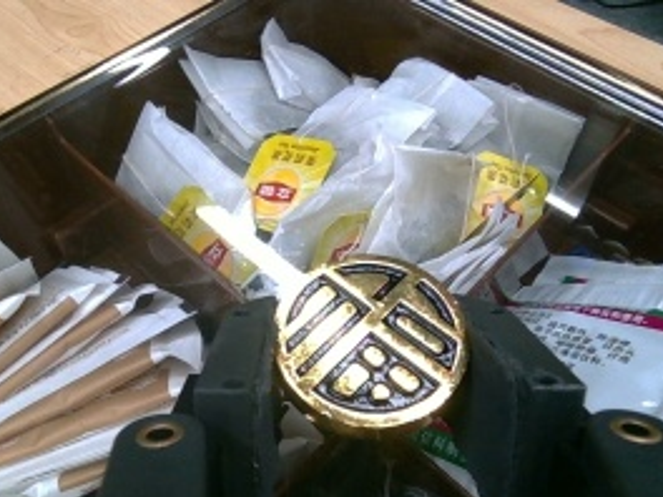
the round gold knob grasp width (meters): 0.029
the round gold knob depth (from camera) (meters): 0.087
